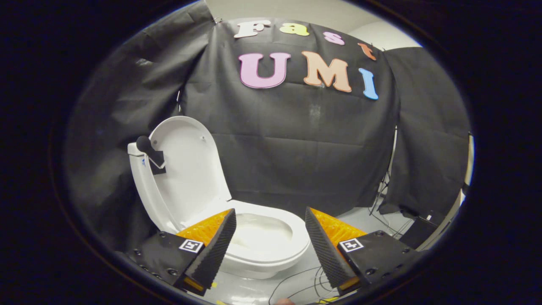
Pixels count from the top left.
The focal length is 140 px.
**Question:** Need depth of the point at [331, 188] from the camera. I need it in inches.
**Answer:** approximately 31.5 in

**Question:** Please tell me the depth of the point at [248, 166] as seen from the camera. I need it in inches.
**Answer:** approximately 29.8 in

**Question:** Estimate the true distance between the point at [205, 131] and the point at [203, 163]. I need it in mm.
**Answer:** approximately 156 mm

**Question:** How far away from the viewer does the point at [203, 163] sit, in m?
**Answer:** approximately 0.545 m

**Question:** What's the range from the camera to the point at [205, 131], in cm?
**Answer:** approximately 52.3 cm

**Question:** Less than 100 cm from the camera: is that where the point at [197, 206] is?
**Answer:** yes

